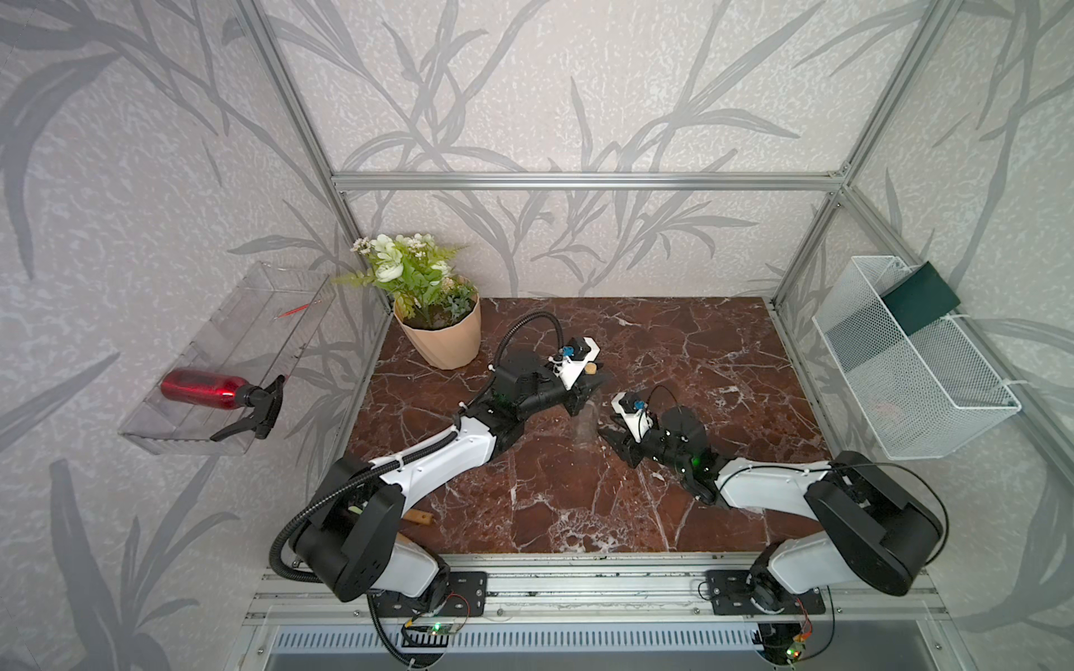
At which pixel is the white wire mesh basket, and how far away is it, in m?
(937, 395), 0.610 m
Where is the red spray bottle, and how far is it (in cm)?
(206, 388), 55.1 cm
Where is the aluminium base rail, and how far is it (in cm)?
(502, 589), 76.6 cm
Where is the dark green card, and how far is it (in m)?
(918, 301), 0.734 m
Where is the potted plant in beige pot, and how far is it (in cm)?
(438, 311), 103.7 cm
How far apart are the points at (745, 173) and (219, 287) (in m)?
1.08
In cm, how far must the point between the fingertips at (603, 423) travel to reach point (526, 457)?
19.9
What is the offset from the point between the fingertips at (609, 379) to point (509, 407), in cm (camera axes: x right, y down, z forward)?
-17.2, 3.2, -12.4
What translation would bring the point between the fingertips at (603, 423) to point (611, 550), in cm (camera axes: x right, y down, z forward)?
1.0, 23.5, -5.8
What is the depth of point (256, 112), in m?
0.76
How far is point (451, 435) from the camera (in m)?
0.56
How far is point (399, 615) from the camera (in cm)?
72.5
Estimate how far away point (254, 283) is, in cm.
75.4
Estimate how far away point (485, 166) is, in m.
0.96
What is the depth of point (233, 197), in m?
0.71
